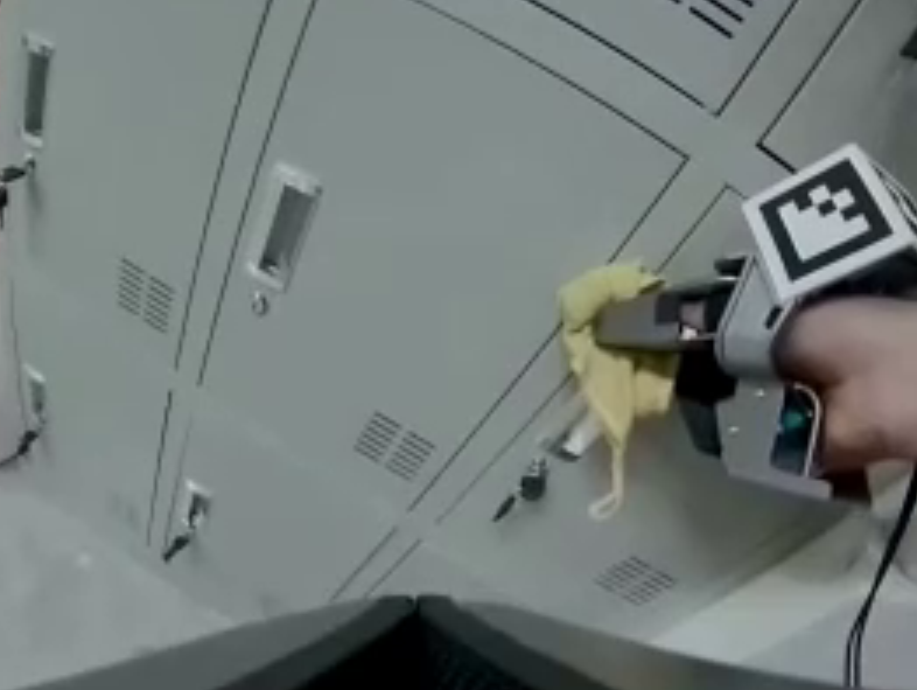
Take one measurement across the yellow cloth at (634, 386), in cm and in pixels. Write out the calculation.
True size ≈ 5.7 cm
Endpoints: (585, 395), (675, 379)
Size in pixels = √((675 - 585)² + (395 - 379)²) = 91 px
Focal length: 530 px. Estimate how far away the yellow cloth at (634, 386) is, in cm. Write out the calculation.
Depth = focal length · true size / size in pixels = 530 · 5.7 / 91 = 33.2 cm
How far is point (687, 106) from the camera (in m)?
0.28
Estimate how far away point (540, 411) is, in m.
0.43
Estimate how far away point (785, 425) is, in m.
0.22
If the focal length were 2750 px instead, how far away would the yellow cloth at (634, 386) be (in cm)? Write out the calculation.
Depth = focal length · true size / size in pixels = 2750 · 5.7 / 91 = 172.3 cm
